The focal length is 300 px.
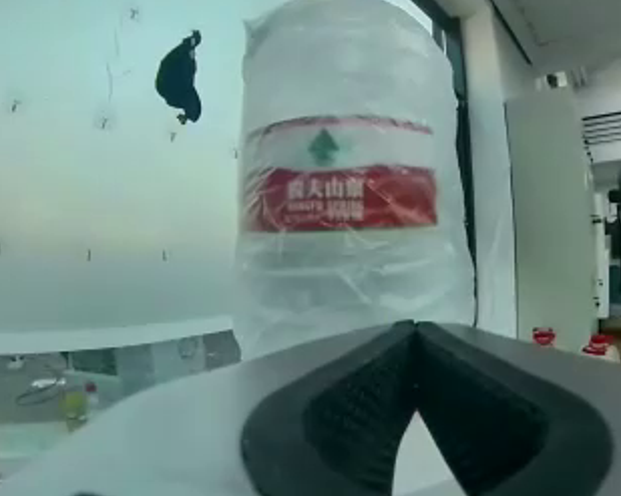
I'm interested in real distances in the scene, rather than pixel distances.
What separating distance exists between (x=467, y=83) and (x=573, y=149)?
85.7 centimetres

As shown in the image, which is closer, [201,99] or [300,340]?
[300,340]

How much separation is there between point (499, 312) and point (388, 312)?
1753 mm

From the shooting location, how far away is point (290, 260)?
10.47 inches

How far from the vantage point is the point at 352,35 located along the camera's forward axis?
0.804 ft

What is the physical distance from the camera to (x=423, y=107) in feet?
0.856

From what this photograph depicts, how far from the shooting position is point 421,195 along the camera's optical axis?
25.9 cm

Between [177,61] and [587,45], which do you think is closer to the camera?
[177,61]

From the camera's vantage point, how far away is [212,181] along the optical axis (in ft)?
2.906

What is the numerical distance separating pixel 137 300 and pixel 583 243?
1.880m

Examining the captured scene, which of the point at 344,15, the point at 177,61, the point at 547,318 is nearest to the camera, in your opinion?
the point at 344,15

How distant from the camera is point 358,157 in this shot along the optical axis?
0.248 m

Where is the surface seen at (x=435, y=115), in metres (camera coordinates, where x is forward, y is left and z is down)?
(0.272, -0.124, -0.135)

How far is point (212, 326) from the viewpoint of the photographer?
92.0 cm

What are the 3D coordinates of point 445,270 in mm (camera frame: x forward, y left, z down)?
(272, -124, 25)

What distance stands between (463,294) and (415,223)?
0.105 metres

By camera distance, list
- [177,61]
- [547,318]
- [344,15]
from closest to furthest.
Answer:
[344,15] → [177,61] → [547,318]

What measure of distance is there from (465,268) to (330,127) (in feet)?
0.659

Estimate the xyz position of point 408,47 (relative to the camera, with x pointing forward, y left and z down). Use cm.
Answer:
(25.5, -9.2, -20.6)

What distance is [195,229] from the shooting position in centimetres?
87.6

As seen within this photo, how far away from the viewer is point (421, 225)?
25.8 cm

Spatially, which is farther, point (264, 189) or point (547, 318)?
point (547, 318)

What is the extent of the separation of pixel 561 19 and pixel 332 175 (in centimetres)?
305.4
